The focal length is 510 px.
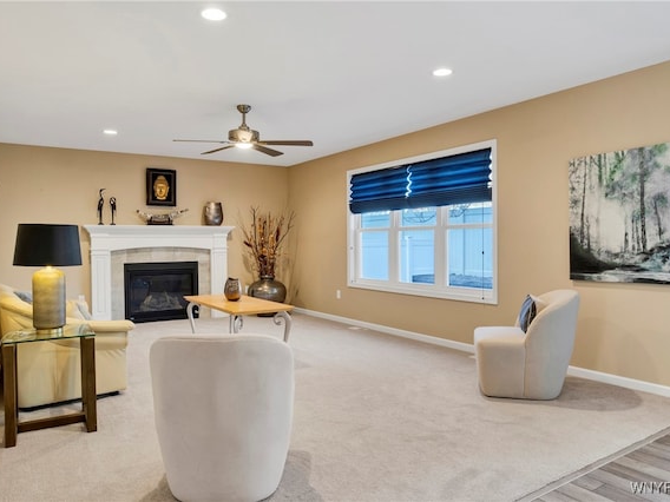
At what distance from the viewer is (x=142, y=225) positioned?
7.14 meters

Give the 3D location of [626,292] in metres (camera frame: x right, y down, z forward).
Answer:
(2.27, 0.33, 3.99)

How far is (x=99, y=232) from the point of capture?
6824 mm

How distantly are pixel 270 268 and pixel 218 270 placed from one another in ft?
2.65

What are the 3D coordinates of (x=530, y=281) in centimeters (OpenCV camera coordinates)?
(179, 28, 469)

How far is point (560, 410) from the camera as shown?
350cm

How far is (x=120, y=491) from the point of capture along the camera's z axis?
2.35 metres

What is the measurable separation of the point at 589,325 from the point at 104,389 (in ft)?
12.7

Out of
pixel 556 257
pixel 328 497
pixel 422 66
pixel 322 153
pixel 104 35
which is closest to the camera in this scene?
pixel 328 497

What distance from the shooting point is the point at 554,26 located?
10.2ft

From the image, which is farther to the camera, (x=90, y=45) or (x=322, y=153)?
(x=322, y=153)

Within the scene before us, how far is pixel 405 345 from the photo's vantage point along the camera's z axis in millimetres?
5547

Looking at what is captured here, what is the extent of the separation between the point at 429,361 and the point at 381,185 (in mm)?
2465

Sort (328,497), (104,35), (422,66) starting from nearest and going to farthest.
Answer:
(328,497) < (104,35) < (422,66)

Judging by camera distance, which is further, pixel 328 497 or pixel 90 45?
pixel 90 45

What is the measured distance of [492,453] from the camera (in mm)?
2806

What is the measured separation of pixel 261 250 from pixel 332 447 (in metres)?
5.38

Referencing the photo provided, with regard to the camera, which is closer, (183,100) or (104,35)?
(104,35)

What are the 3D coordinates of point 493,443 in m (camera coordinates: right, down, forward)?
(0.91, 1.11, 2.93)

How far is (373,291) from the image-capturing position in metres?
6.62

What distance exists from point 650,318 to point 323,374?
102 inches

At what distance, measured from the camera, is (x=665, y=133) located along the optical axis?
12.3ft

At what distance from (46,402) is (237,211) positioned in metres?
4.90
